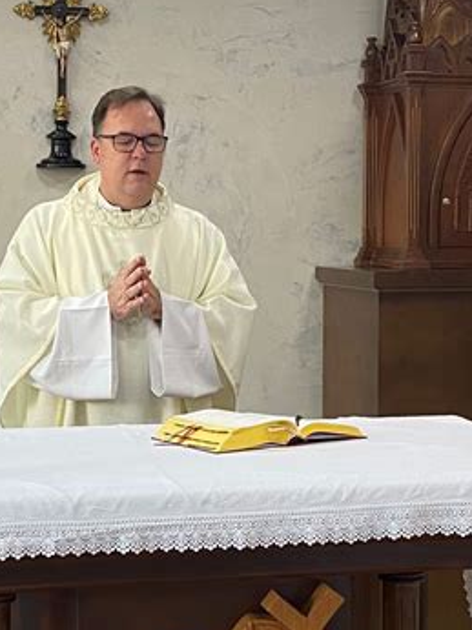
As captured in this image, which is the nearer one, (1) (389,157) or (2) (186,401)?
(2) (186,401)

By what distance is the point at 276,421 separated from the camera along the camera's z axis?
2988 mm

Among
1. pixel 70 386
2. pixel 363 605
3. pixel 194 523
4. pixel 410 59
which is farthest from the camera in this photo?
pixel 410 59

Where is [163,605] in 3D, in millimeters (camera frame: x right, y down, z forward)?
(-127, 508, 2578)

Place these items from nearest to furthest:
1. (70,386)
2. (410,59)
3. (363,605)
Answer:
(363,605) < (70,386) < (410,59)

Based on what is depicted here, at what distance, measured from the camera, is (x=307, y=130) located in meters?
5.37

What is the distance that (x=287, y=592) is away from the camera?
8.75 feet

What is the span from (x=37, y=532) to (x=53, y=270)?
5.71ft

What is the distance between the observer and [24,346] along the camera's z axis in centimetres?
392

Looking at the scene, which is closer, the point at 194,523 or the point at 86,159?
the point at 194,523

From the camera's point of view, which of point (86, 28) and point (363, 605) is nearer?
point (363, 605)

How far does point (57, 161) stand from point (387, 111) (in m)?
1.16

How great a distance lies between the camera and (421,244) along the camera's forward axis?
16.3ft

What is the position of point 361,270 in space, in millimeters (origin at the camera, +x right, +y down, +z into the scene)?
(428, -152, 5067)

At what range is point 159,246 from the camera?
4.11 m

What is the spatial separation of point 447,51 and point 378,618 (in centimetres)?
246

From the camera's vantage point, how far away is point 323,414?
5444mm

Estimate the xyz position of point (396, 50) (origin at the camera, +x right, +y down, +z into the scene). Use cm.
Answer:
(55, -91, 511)

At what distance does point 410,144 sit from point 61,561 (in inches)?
112

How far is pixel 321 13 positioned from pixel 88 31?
844 mm

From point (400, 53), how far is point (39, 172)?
1.30 metres

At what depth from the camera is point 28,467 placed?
8.92 feet

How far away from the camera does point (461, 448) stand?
2985 mm
